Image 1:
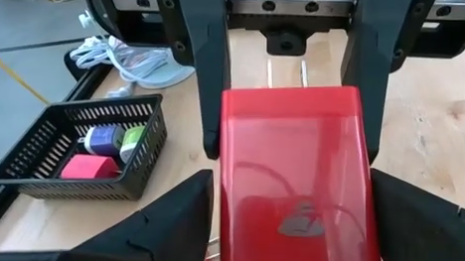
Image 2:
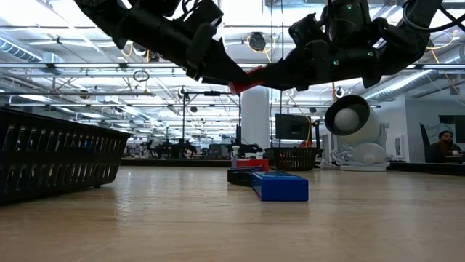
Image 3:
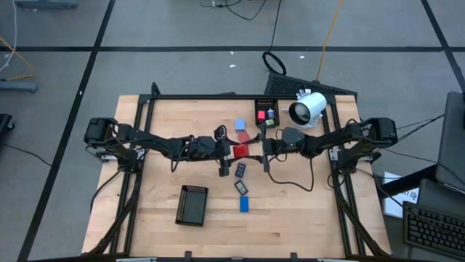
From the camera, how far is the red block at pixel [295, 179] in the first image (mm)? 96
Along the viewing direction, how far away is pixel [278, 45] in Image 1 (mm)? 169
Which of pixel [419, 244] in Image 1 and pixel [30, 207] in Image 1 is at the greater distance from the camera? pixel [30, 207] in Image 1
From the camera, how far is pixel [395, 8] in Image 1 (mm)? 119
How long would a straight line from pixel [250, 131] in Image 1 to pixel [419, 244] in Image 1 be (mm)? 55
